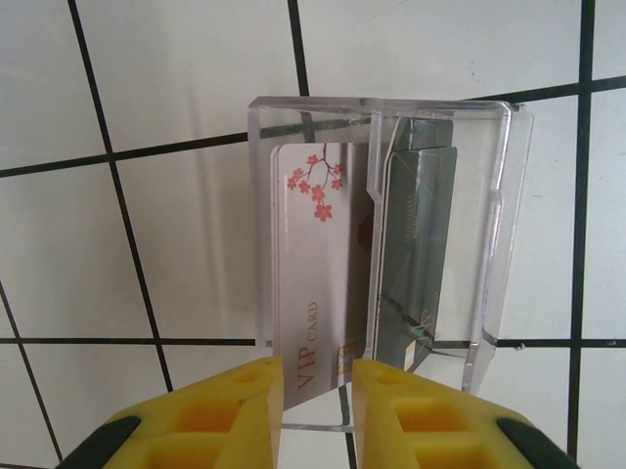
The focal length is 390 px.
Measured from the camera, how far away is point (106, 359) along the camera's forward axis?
22.3 cm

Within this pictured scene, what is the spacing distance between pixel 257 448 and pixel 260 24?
15.1 cm

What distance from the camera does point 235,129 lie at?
0.168 metres

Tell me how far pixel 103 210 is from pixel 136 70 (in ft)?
0.234

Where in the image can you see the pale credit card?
[318,274]

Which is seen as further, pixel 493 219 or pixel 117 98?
pixel 117 98

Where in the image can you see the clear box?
(489, 244)

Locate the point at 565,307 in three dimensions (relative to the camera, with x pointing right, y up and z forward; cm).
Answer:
(10.3, -2.8, 15.4)

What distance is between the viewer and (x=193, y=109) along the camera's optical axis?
0.170 meters

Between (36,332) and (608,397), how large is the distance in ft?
0.981

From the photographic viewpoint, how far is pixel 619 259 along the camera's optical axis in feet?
0.476

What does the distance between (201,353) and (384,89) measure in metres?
0.158

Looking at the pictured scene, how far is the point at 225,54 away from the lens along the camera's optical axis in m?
0.160

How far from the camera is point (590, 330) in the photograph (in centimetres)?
15.4

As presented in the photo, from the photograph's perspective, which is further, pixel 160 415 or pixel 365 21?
pixel 365 21

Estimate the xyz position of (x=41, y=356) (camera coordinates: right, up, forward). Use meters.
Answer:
(-0.166, -0.074, 0.236)

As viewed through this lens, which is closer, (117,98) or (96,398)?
(117,98)

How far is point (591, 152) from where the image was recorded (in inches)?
5.44

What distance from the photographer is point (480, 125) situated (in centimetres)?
14.1
